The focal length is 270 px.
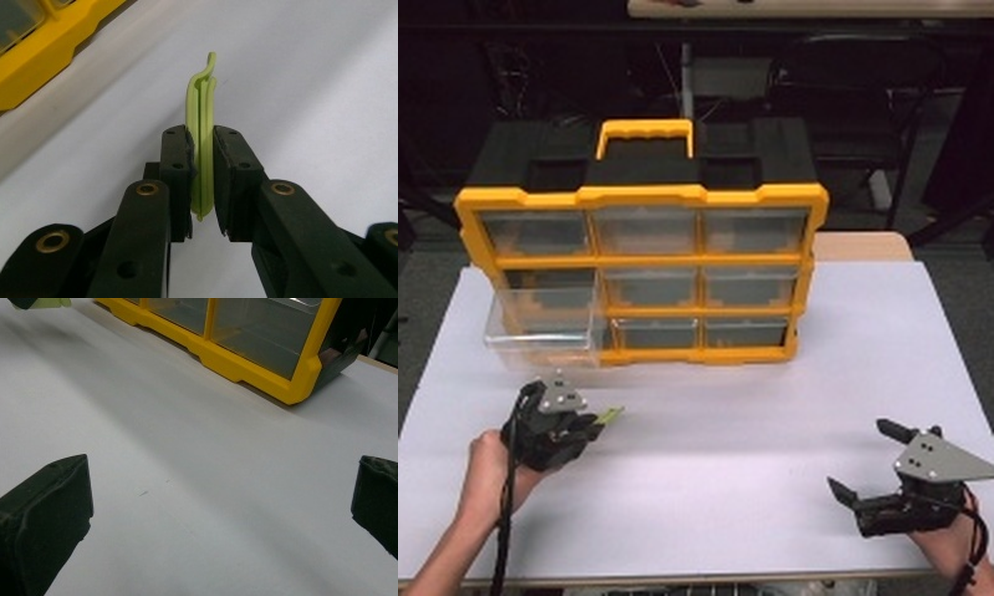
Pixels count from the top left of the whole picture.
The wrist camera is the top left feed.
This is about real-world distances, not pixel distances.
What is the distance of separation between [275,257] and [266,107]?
0.374 ft

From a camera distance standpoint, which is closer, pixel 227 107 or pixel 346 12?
pixel 227 107

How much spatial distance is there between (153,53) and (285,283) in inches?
6.40

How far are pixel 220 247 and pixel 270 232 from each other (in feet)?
0.252

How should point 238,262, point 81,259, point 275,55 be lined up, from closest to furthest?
point 81,259 < point 238,262 < point 275,55

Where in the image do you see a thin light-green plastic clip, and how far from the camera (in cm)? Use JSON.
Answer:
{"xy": [201, 117], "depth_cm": 9.4}

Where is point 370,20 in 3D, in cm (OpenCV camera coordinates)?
(11.7, -8.9, 19.2)

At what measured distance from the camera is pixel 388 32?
18.8 centimetres

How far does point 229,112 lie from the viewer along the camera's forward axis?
167 mm

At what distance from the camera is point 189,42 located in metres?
0.187

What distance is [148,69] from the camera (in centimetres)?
17.9

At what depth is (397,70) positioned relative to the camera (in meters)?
0.177

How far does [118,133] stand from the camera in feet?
0.532

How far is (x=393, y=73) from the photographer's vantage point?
0.176 m

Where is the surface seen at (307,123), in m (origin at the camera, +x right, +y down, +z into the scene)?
(0.064, -0.015, 0.164)

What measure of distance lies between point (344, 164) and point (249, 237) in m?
0.097

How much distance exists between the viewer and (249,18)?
0.637ft

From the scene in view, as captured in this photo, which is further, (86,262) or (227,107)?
(227,107)
